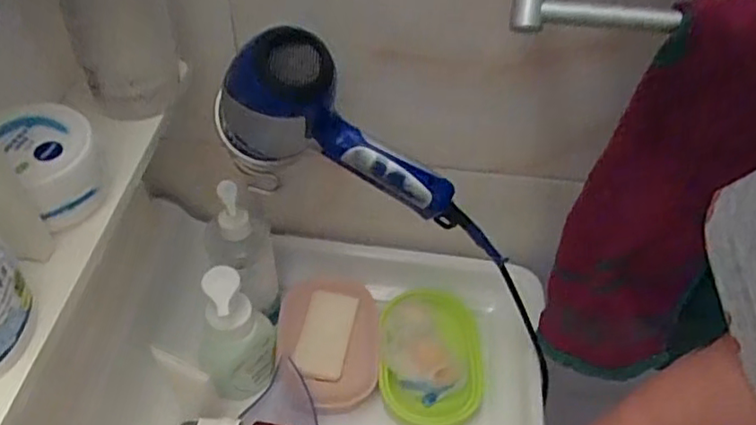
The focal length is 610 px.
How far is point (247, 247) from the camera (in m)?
0.601
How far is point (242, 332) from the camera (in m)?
0.582
